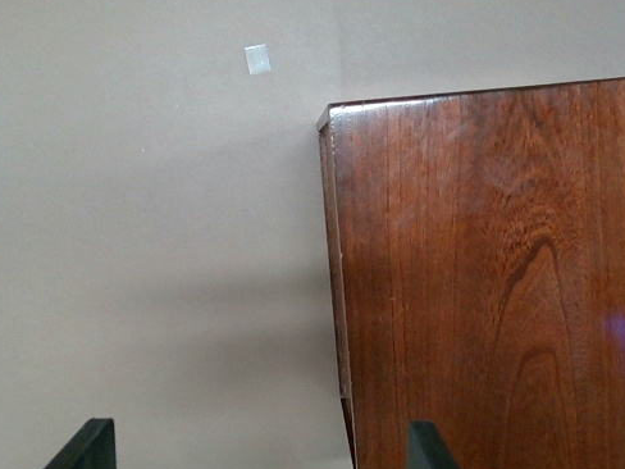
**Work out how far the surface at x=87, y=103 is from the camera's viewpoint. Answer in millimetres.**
Approx. 551 mm.

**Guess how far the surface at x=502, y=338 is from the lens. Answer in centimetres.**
Approx. 39.7 cm.

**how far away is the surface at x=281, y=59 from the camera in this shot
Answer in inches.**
Approx. 21.9 in.

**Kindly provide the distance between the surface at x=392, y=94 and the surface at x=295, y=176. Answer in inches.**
Approx. 5.7 in.

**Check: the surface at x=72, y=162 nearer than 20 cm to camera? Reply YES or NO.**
NO.

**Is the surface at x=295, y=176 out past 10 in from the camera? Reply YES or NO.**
YES.

